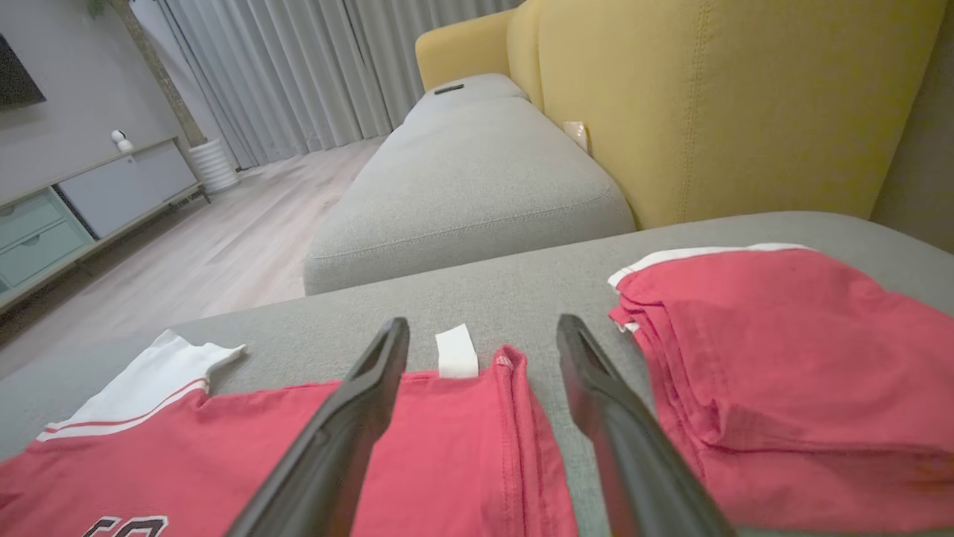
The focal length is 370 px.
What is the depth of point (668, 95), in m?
0.45
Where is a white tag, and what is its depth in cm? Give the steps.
Position in the image: (456, 350)
Edges: (438, 354), (474, 349)
Apparent size = sqrt((474 - 438)**2 + (354 - 349)**2) = 36 px
Actual size ~ 2.6 cm
Depth = focal length * actual size / apparent size = 370 * 2.6 / 36 = 26.7 cm
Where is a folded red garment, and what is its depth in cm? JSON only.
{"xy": [782, 359], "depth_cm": 16.9}
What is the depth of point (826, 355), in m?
0.17
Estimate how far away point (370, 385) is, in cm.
8.1
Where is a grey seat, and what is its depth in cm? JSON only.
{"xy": [463, 186], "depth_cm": 63.0}
